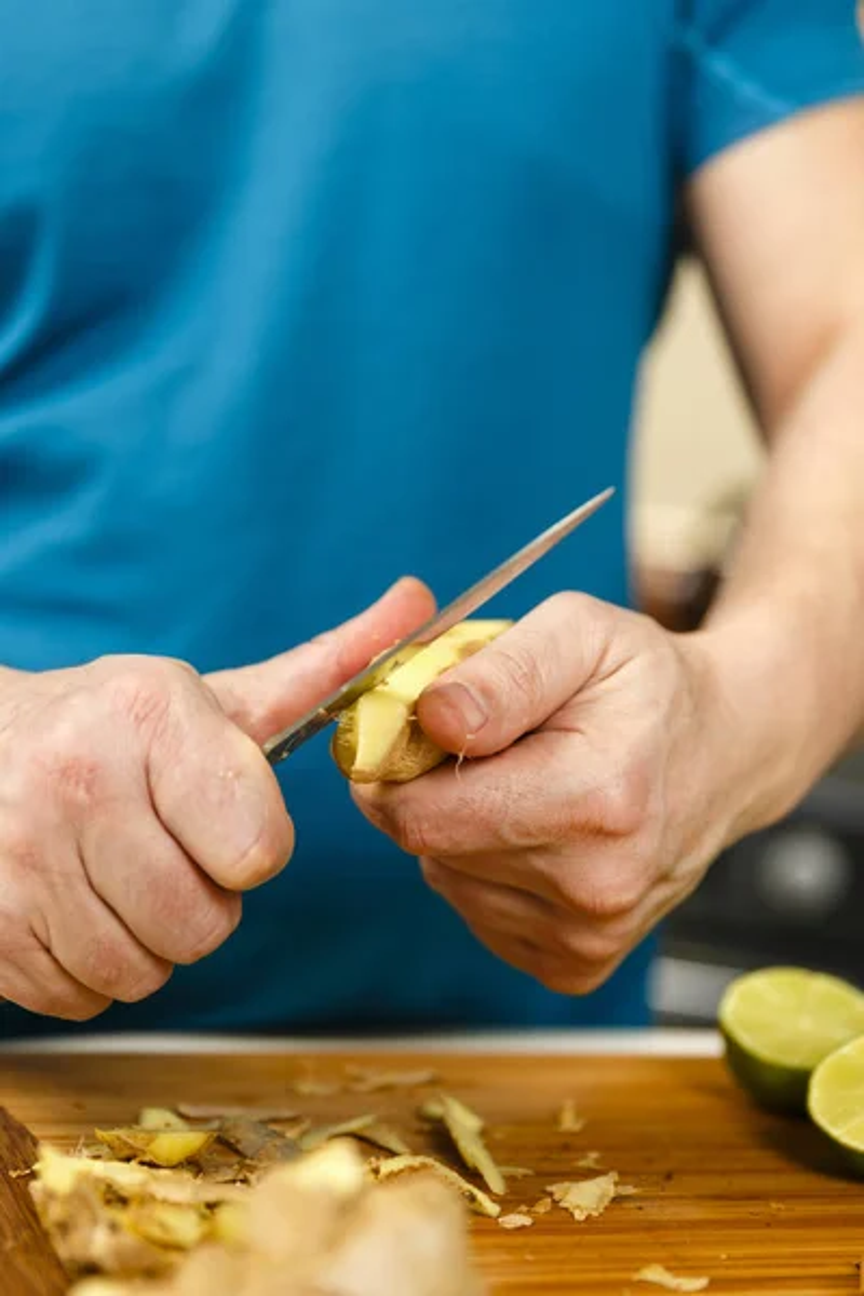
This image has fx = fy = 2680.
camera range to the peeled ginger piece near <394, 709> ... 28.1 inches
